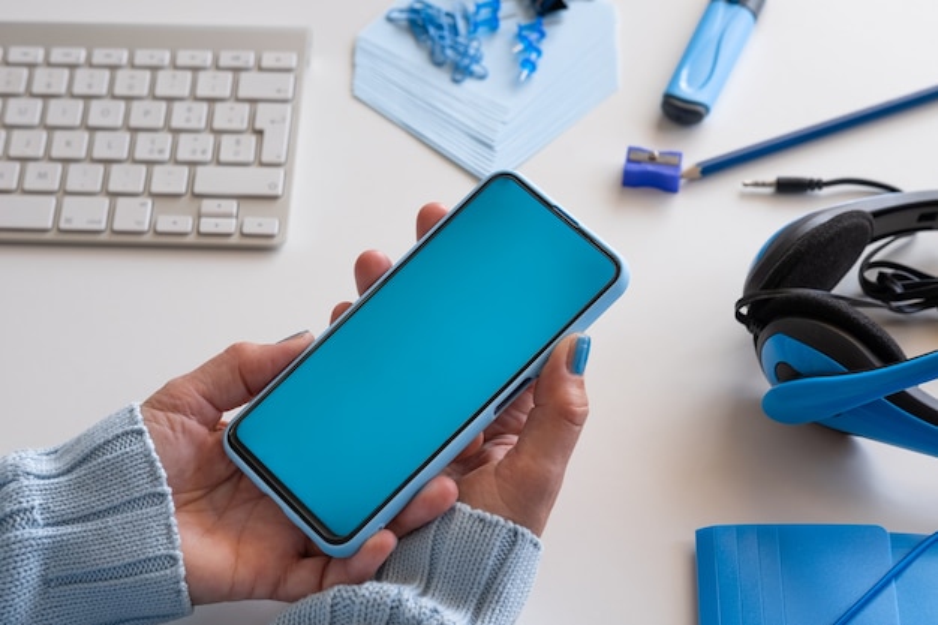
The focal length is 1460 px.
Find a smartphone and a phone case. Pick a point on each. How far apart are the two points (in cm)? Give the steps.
Smartphone: pixel (423, 361), depth ~ 60.3 cm
Phone case: pixel (460, 436), depth ~ 58.8 cm
Gap across the image ~ 3.4 cm
Depth gap = 60.3 - 58.8 = 1.5 cm
Distance = sqrt(gap across the image**2 + depth gap**2) = sqrt(3.4**2 + 1.5**2) = 3.7 cm
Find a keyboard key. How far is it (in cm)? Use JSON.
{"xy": [237, 182], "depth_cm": 68.7}
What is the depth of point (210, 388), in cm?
62.2
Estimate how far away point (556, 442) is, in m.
0.583
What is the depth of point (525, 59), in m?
0.716
